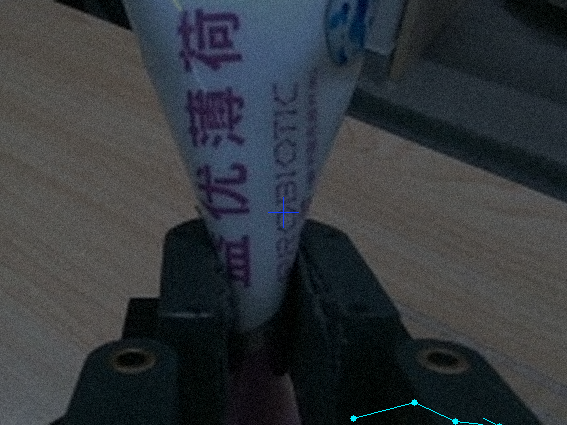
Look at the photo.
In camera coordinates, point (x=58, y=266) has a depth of 25.6cm.
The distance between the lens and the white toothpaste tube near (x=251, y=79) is 7.3cm.
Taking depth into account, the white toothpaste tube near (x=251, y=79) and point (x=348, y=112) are 129.4cm apart.
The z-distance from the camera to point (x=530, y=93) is 140.5cm.
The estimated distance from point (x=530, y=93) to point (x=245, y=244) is 145.3cm.
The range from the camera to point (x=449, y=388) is 6.8cm.
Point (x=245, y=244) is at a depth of 8.6cm.
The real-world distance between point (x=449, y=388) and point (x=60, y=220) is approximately 24.2cm.
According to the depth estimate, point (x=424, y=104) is 135.7cm from the camera.
